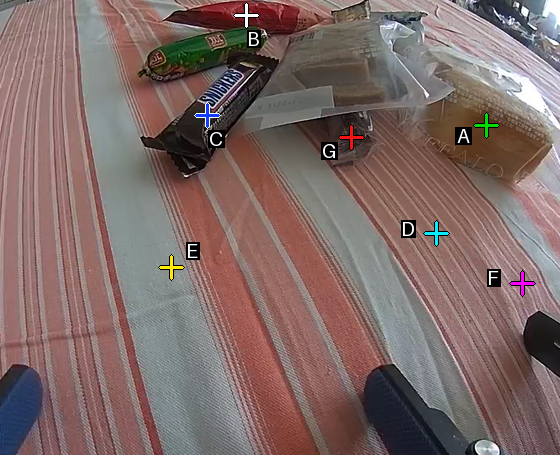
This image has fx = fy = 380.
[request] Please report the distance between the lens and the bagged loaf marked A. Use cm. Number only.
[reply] 18.1
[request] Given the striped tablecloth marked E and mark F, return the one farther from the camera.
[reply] mark F
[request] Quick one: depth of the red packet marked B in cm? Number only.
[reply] 26.5
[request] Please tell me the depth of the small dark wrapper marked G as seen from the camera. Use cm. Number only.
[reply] 17.9
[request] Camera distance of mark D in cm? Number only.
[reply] 16.7
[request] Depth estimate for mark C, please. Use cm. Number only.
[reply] 16.9
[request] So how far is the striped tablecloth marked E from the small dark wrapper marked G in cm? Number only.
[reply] 10.5
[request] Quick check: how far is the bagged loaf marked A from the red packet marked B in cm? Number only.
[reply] 19.2
